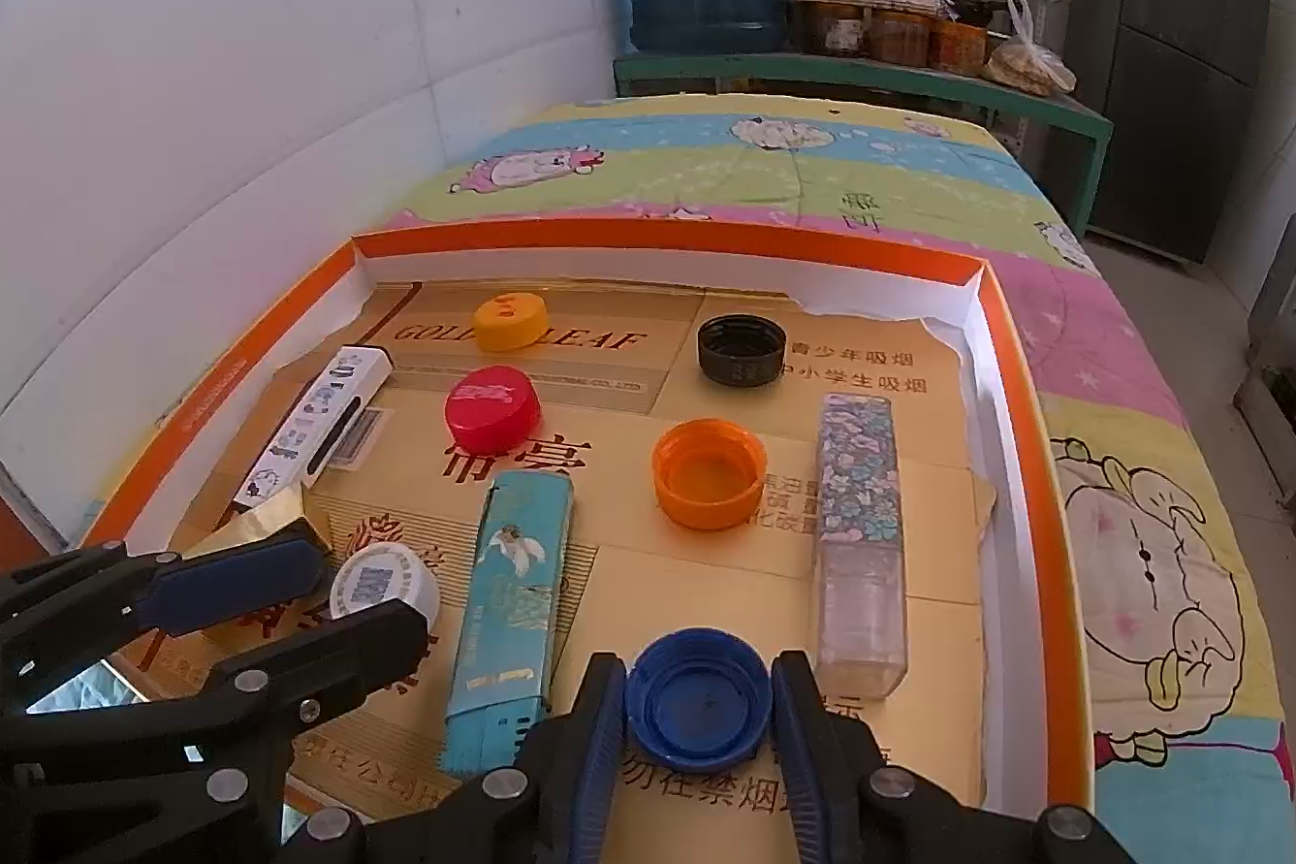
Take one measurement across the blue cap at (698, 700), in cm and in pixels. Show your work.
Actual size ~ 3.1 cm
Edge pixels: (698, 627), (698, 773)
Size in the image = 773 - 627 = 146 px
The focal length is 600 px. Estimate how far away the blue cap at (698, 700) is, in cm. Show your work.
Depth = focal length * actual size / size in the image = 600 * 3.1 / 146 = 12.7 cm
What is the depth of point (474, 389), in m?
0.175
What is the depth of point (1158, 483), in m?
0.169
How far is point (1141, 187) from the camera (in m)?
1.302
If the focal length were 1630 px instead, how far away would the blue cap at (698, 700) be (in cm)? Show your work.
Depth = focal length * actual size / size in the image = 1630 * 3.1 / 146 = 34.6 cm
